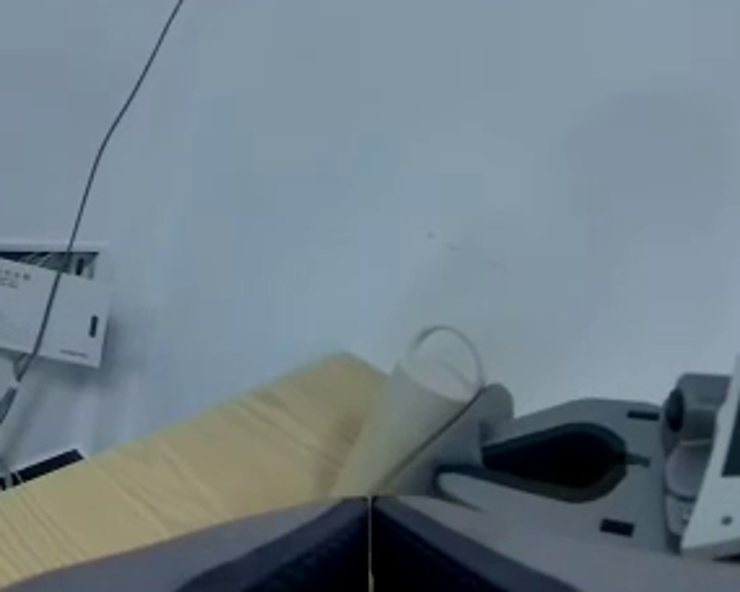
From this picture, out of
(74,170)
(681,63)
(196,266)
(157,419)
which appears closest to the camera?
(681,63)

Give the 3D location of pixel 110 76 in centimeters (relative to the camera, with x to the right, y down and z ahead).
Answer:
(-49.6, -42.3, 61.0)

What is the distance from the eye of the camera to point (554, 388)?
1.822 feet

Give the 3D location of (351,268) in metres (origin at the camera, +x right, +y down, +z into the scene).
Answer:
(-0.031, -0.047, 0.666)

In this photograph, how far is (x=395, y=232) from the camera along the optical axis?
631 mm

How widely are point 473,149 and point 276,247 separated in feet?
1.288

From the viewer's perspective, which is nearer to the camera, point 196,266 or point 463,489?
point 463,489

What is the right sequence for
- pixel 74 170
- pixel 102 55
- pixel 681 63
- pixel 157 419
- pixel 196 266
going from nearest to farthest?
pixel 681 63 < pixel 102 55 < pixel 74 170 < pixel 196 266 < pixel 157 419

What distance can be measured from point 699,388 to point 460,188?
19.68 inches

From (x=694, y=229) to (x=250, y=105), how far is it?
797 mm

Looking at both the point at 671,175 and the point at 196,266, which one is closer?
the point at 671,175

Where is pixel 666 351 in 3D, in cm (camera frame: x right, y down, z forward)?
(42.7, 8.0, 48.7)

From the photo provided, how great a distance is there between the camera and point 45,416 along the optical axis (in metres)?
0.778

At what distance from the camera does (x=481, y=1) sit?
1.770 feet

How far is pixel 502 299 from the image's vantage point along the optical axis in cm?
57.6

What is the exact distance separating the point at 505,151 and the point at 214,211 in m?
0.574

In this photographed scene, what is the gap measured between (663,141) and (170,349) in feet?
3.413

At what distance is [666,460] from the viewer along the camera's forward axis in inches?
5.32

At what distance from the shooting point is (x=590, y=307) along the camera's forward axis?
526 millimetres

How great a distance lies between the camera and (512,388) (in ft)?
1.905

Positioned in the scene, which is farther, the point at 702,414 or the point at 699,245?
the point at 699,245

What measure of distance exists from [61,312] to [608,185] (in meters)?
0.967

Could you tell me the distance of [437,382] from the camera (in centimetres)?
23.0
